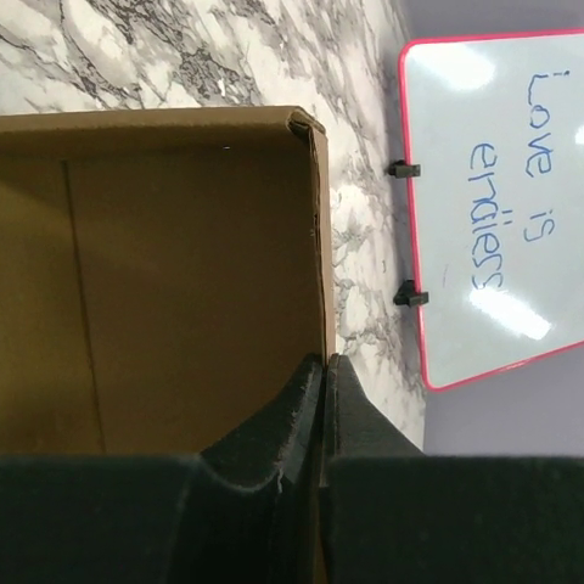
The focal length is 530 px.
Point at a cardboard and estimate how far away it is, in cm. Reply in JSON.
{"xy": [83, 267], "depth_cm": 17.9}
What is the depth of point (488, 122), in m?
0.609
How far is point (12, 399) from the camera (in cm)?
15.9
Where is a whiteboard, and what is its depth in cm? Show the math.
Position in the image: (506, 94)
Endpoints: (503, 36), (523, 364)
Size in the image = sqrt((523 - 503)^2 + (364 - 36)^2) = 329 px
Actual size ≈ 41.4 cm
Distance = focal length * actual size / size in the image = 530 * 41.4 / 329 = 66.7 cm
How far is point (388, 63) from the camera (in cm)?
58.8
